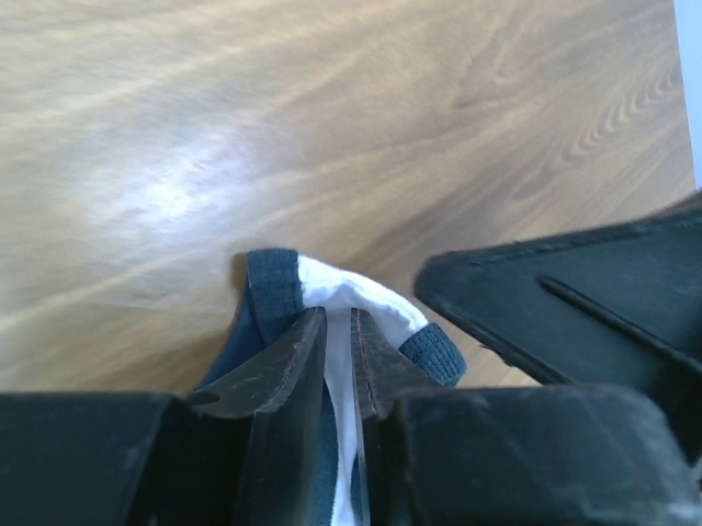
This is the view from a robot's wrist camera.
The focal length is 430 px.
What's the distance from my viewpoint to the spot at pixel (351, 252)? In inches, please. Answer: 6.7 inches
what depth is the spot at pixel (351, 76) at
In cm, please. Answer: 16.6 centimeters
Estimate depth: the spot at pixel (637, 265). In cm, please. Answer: 10.5 centimeters
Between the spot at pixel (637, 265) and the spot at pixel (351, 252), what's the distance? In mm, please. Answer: 96 millimeters
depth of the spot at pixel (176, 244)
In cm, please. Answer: 13.0 centimeters
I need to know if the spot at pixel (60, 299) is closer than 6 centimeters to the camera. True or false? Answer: false
